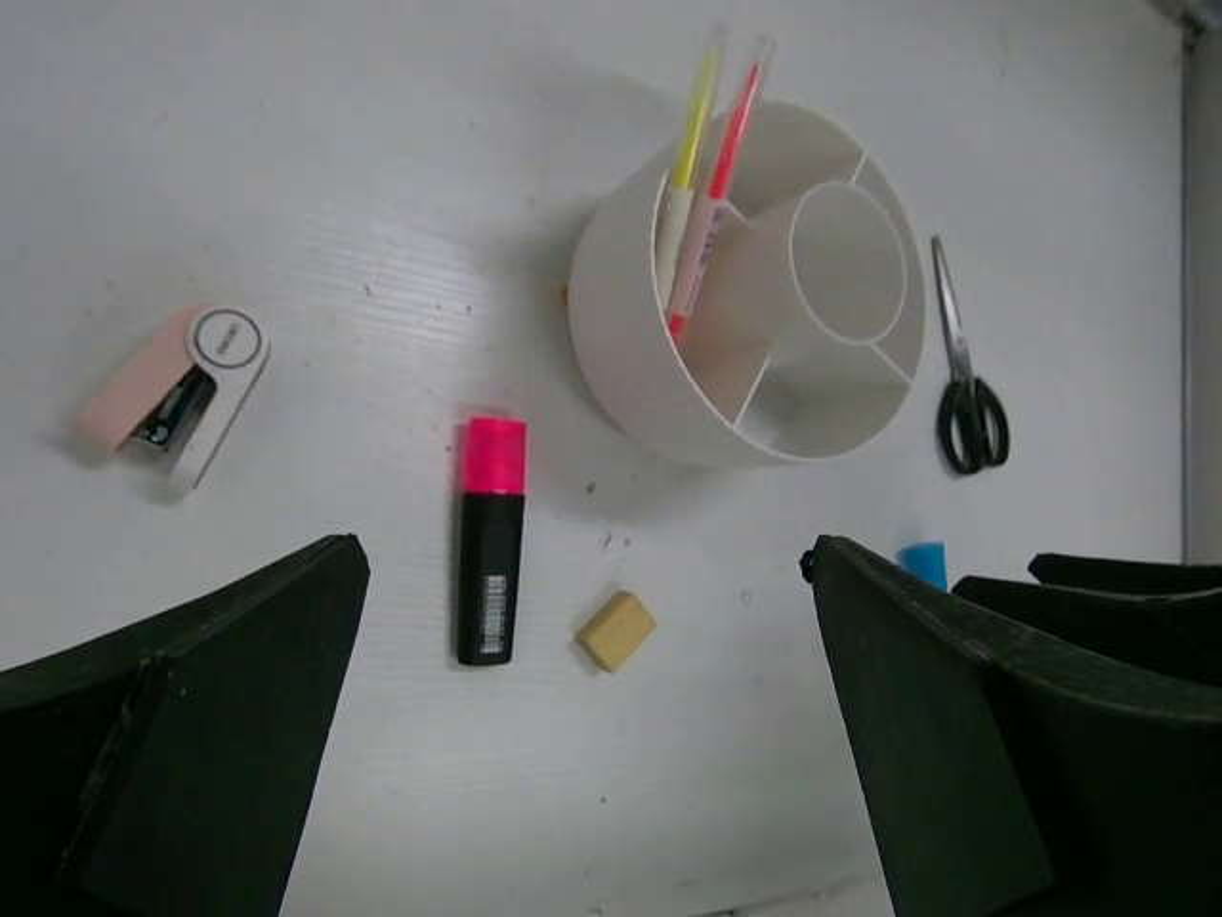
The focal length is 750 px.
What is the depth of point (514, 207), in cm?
34.1
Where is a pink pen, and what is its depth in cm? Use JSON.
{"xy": [707, 211], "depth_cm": 27.5}
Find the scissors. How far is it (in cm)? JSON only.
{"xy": [974, 428], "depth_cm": 48.5}
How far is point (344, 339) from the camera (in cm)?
30.1
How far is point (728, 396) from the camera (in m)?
0.293
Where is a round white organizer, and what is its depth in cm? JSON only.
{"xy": [770, 342], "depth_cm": 28.8}
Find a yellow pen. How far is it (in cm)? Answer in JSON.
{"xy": [680, 182], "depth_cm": 27.0}
